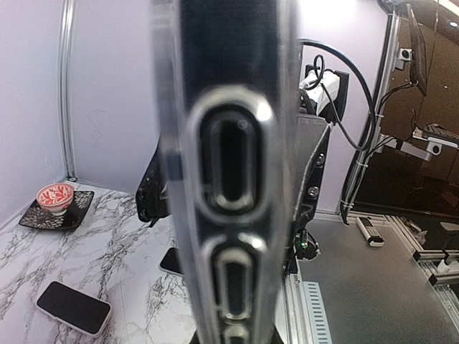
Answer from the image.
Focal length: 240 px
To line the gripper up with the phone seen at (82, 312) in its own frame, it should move 10.6in left and 10.4in down.
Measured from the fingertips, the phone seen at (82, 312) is 15.7in away.
